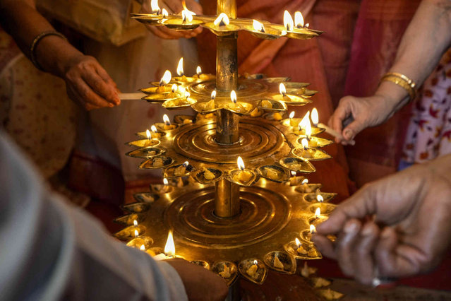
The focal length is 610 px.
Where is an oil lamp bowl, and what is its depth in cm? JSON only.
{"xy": [305, 248], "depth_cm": 82.5}
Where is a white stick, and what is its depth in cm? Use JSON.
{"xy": [334, 133], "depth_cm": 92.0}
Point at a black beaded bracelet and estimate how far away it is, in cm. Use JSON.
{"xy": [37, 42], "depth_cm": 104.5}
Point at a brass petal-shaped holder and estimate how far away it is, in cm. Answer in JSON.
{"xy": [281, 262], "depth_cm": 80.9}
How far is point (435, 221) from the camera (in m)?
0.67
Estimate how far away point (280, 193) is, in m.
0.95
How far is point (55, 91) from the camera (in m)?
1.37
